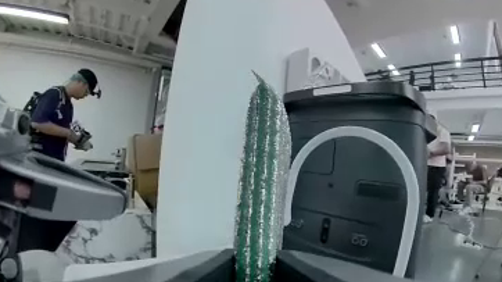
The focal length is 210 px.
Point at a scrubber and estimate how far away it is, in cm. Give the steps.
Pixel: (264, 197)
Edge pixels: (238, 205), (283, 210)
Apparent size = sqrt((283 - 238)**2 + (210 - 205)**2) = 45 px
Actual size ~ 2.3 cm
Depth = focal length * actual size / apparent size = 210 * 2.3 / 45 = 10.7 cm
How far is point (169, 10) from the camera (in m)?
2.057
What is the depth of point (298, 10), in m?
2.240
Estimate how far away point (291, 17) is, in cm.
215.4
